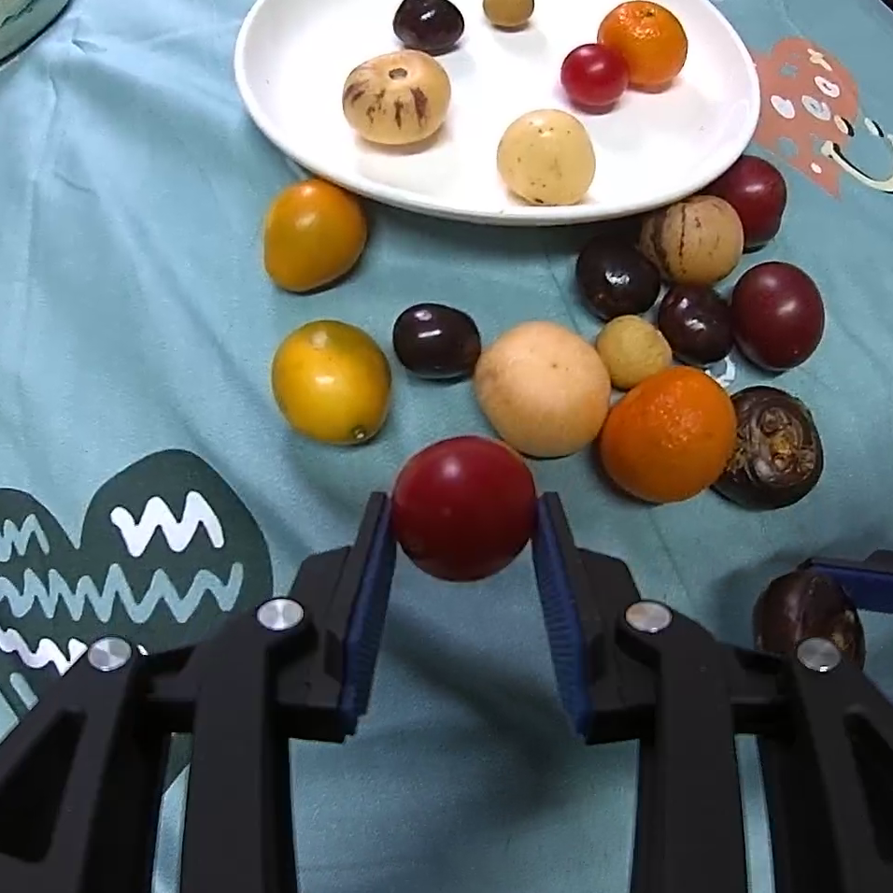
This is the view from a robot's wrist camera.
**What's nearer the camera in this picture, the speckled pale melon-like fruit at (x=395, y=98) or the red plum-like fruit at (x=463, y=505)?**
The red plum-like fruit

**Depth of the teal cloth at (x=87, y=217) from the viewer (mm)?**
Approx. 224 millimetres

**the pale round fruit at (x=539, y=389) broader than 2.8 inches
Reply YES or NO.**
NO

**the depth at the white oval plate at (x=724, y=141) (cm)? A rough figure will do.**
Approx. 22 centimetres

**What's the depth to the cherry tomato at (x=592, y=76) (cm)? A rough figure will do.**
Approx. 23 centimetres

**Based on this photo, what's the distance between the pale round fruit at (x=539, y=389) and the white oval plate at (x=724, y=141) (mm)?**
Approx. 148 millimetres

